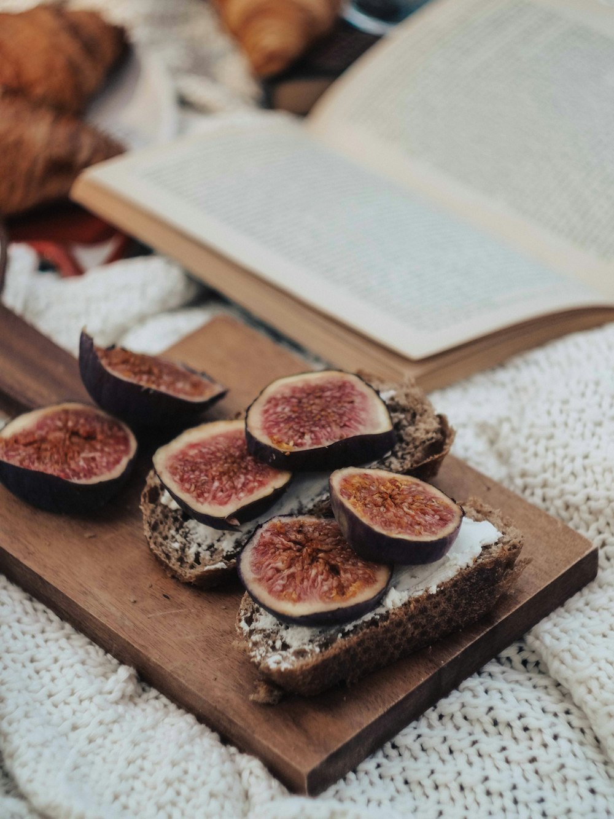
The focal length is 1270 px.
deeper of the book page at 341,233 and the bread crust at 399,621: the book page
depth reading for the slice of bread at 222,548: 38.1 cm
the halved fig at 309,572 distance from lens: 35.3 cm
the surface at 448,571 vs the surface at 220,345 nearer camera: the surface at 448,571
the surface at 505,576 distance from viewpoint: 36.7 cm
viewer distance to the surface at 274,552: 36.0 cm
